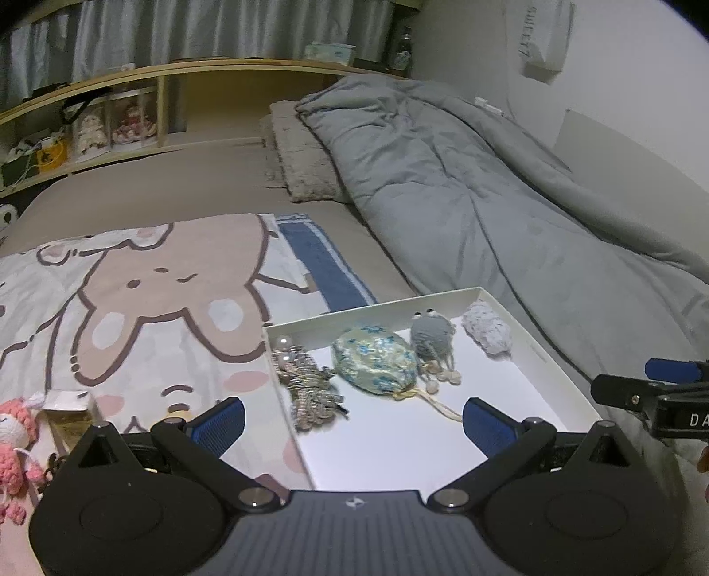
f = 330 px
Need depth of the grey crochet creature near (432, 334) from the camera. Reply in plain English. 15.0 inches from the camera.
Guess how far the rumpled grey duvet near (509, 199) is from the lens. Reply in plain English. 21.1 inches, roughly.
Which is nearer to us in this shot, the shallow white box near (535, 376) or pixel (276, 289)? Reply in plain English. The shallow white box near (535, 376), it seems.
